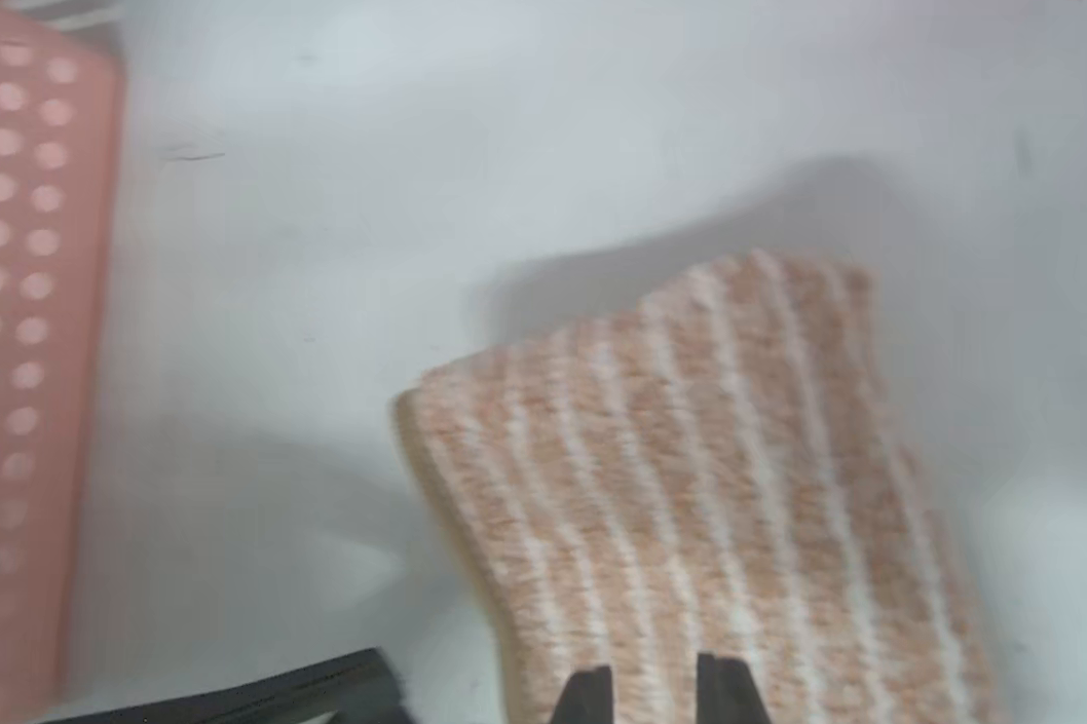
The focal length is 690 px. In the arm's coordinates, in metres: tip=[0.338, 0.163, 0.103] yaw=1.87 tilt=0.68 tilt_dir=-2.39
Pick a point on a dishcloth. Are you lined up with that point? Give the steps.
Dishcloth: pixel (721, 508)
Spot straight below the gripper: (709, 573)
Gap right in the image ~ 0.004 m
Gap up in the image ~ 0.014 m
Image right, in the arm's axes = (cos(yaw), sin(yaw)) = (cos(1.87), sin(1.87)) = (-0.295, 0.956)
Image up, in the arm's axes = (-sin(yaw), cos(yaw)) = (-0.956, -0.295)
Move = gap right * image right + gap up * image up = 0.004 * (-0.295, 0.956) + 0.014 * (-0.956, -0.295) = (-0.015, 0.000) m
New position = tip + move = (0.338, 0.163) + (-0.015, 0.000) = (0.323, 0.163) m
Length of the move = sqrt((-0.015)**2 + 0.000**2) = 0.015 m
Lined up (within 0.02 m)? 0.015 < 0.02, so yes
